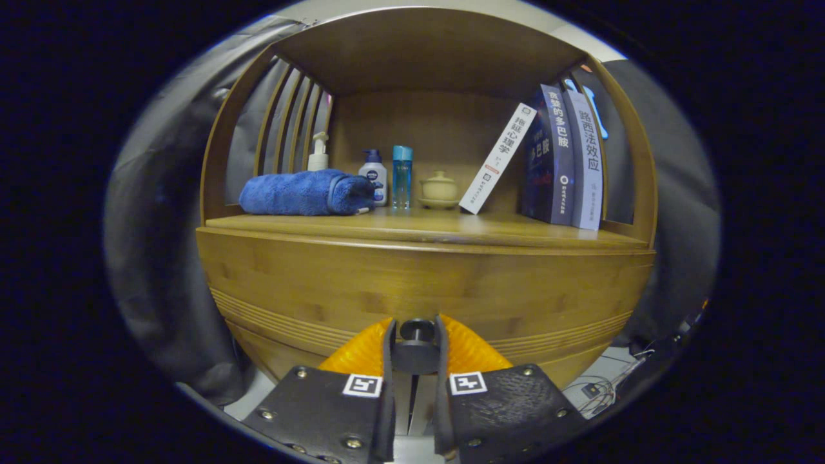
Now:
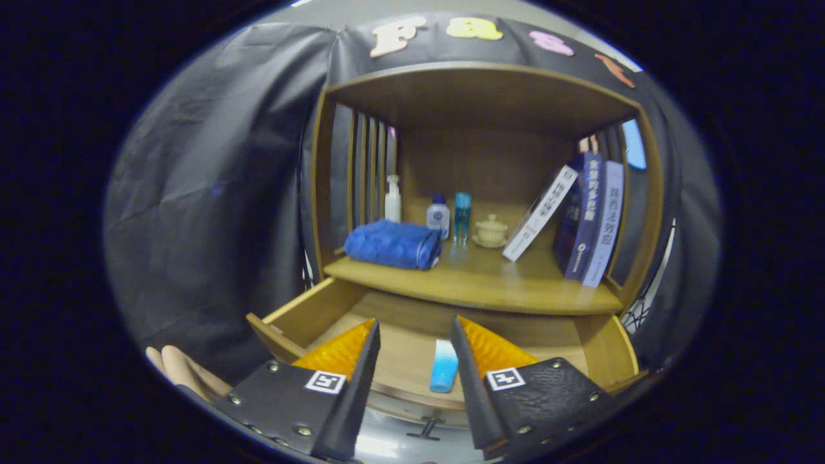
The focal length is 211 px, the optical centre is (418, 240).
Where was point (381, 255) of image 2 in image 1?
[280, 195]
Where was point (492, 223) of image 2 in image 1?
[440, 178]
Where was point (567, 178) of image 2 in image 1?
[526, 113]
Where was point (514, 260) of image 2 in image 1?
[475, 212]
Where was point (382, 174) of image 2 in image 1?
[308, 134]
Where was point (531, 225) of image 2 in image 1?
[491, 164]
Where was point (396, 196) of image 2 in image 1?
[322, 154]
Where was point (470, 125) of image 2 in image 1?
[412, 87]
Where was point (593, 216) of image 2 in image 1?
[567, 142]
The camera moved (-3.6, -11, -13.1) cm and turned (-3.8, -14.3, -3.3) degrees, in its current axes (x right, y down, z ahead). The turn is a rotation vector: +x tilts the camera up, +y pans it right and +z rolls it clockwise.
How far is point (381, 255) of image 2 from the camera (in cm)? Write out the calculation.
Same point in image 1: (280, 195)
Lens distortion: too large to triangulate
Depth ≈ 36.6 cm
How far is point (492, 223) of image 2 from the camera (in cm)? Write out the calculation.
Same point in image 1: (440, 178)
Lens distortion: too large to triangulate
Depth ≈ 48.6 cm
